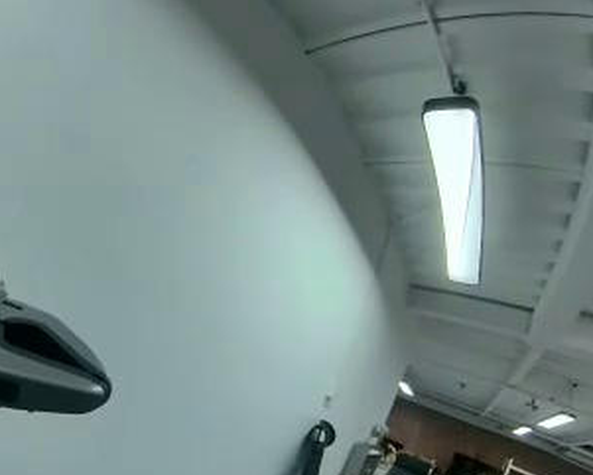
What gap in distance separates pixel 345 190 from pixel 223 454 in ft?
4.61

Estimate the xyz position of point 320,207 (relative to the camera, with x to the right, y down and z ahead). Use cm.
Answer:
(10.7, -13.5, 143.8)

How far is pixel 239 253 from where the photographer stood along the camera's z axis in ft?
3.37

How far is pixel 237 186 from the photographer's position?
40.04 inches

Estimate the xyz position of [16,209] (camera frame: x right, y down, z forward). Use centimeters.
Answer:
(-57.0, -10.8, 48.2)

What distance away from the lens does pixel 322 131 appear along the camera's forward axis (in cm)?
144.2

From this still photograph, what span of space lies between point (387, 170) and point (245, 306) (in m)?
1.24

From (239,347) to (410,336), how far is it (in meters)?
2.71

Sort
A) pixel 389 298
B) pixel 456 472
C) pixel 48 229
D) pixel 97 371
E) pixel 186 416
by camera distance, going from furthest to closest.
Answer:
1. pixel 456 472
2. pixel 389 298
3. pixel 186 416
4. pixel 48 229
5. pixel 97 371

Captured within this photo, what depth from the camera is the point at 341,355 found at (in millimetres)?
1775

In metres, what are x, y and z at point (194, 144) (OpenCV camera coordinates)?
(-0.285, -0.283, 0.874)

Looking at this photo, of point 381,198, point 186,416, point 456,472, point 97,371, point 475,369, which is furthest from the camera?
point 456,472

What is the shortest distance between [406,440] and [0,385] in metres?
7.57

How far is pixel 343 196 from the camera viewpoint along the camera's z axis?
162.0 cm

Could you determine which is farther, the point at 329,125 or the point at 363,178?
the point at 363,178

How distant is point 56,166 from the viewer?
55.9cm

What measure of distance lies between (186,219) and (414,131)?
4.043ft

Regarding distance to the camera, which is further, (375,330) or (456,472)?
(456,472)

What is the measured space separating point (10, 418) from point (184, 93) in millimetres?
987

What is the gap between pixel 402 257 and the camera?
2.55 meters

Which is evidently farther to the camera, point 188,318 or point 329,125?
point 329,125

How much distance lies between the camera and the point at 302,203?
4.345 feet

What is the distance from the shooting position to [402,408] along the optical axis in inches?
240.18
